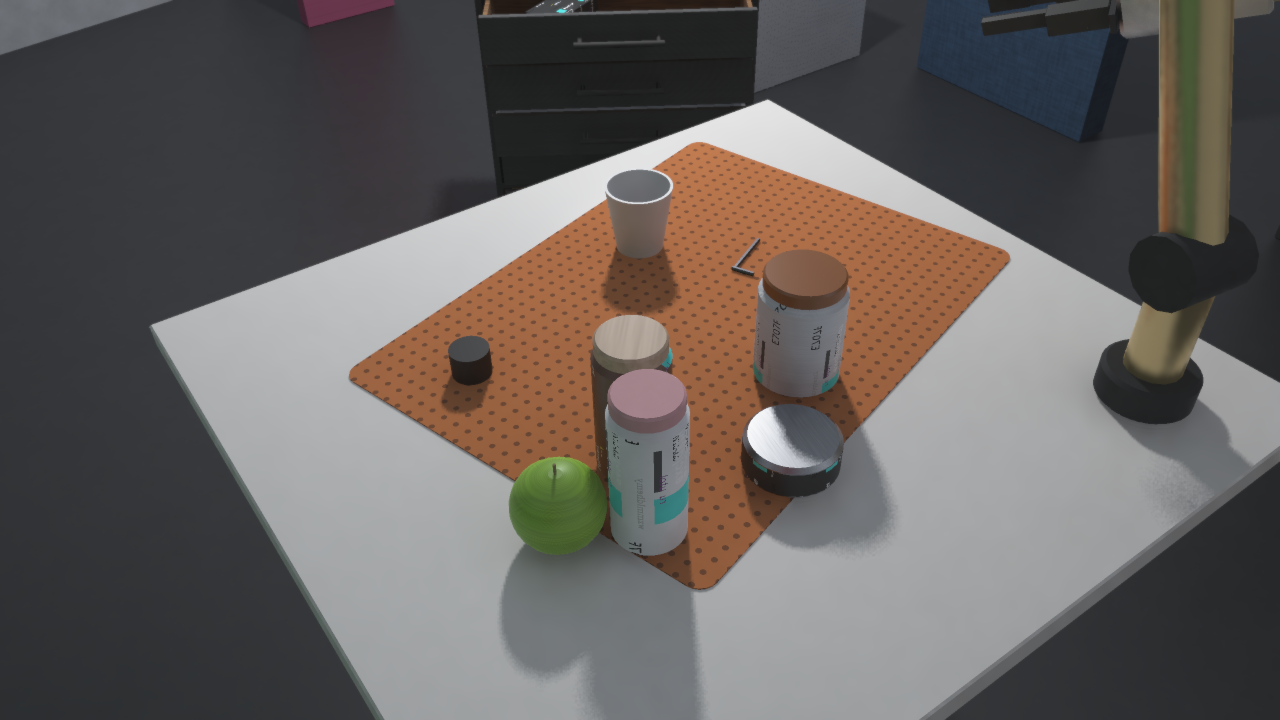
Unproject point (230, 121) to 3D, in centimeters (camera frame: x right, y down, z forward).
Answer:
(-104.5, -60.9, 272.5)

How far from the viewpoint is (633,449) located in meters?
0.766

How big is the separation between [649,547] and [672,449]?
103 millimetres

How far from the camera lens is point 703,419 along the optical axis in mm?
966

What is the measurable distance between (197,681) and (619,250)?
0.863m

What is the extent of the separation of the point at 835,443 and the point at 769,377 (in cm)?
11.2

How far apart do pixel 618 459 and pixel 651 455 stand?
0.029 metres

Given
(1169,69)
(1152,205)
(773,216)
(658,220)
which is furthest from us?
(1152,205)

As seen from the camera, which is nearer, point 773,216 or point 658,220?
point 658,220

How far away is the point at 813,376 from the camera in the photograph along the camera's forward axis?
3.159 ft

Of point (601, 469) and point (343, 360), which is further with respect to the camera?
point (343, 360)

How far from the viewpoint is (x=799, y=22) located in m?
2.754

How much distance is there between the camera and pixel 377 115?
8.981ft

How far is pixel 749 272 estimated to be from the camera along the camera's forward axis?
113.2cm

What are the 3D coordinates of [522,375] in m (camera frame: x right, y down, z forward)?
(-0.112, 0.015, 1.017)

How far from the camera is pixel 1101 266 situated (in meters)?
2.178

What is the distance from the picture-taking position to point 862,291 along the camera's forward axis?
1.110m
